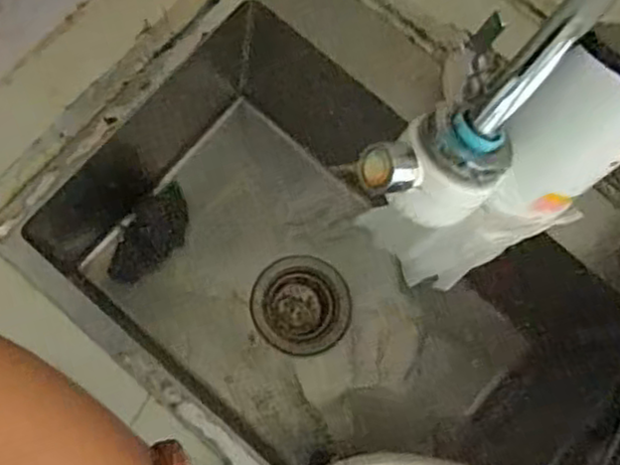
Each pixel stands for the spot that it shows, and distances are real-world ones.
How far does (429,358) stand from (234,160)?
31.4 cm

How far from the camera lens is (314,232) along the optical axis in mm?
810

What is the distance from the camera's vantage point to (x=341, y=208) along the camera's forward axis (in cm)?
80.7

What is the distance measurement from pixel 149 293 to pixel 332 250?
214 mm

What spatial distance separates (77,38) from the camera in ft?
2.05

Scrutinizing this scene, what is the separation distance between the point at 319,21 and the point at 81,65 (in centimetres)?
22.5

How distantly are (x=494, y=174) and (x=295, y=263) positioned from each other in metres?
0.46

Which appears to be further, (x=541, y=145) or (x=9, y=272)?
(x=9, y=272)

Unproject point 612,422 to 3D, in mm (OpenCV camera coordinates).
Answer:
(237, 152, 597)

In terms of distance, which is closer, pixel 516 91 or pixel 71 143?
pixel 516 91

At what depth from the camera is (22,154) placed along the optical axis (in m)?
0.59

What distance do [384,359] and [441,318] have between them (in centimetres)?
7.9

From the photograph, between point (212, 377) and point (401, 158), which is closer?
point (401, 158)

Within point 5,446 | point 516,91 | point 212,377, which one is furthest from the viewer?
point 212,377

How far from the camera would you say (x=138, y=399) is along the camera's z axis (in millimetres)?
562

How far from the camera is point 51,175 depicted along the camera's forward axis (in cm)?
58.7

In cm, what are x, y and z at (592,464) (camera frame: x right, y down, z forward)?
(21.9, 18.3, 58.6)

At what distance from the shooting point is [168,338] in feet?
2.52

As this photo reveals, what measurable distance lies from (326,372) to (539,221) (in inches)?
16.49

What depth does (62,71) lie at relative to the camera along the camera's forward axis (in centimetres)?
61.5

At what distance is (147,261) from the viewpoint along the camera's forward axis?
766 millimetres

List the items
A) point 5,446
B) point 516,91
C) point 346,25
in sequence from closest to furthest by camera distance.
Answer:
point 5,446, point 516,91, point 346,25

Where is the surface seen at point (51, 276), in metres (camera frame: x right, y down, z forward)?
(-0.222, 0.038, 0.575)
